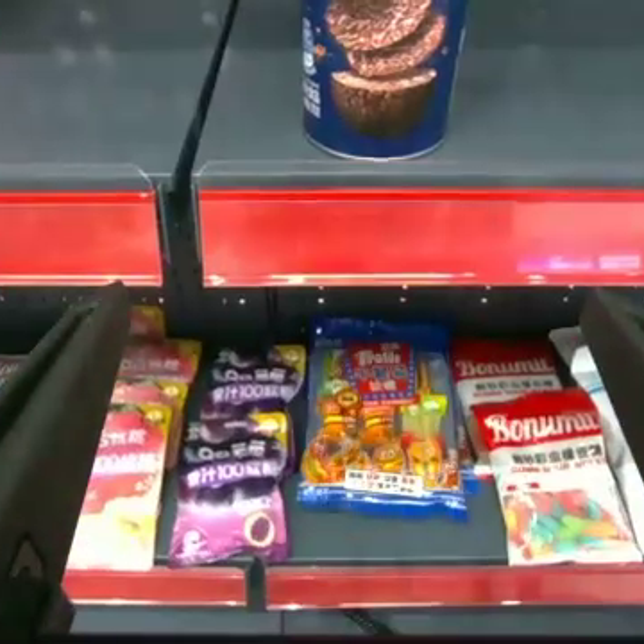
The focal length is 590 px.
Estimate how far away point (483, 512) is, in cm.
55.8
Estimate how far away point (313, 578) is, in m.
0.521
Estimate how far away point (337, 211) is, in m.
0.279
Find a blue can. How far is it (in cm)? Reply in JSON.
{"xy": [380, 72], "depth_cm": 25.1}
